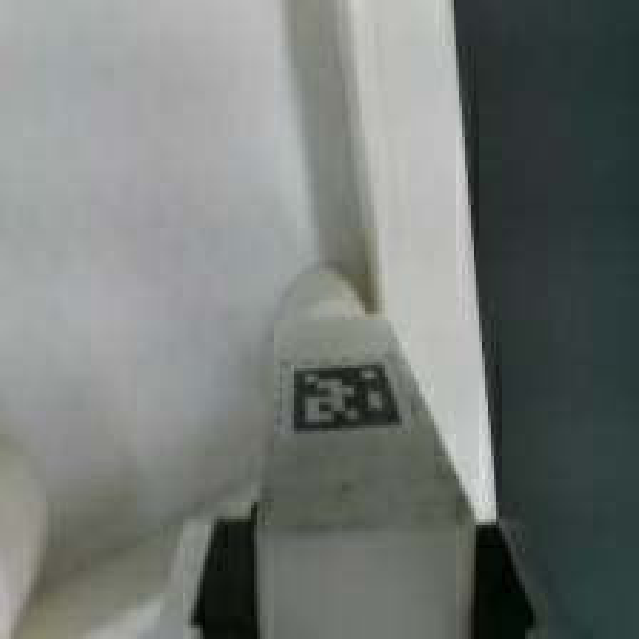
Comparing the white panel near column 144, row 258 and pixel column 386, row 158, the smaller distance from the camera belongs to pixel column 386, row 158.
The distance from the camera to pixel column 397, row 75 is 4.9 in.
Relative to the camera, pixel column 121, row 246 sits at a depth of 5.8 in.
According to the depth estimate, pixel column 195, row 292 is 6.0 in from the camera.
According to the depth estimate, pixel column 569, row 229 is 6.5 in from the camera.
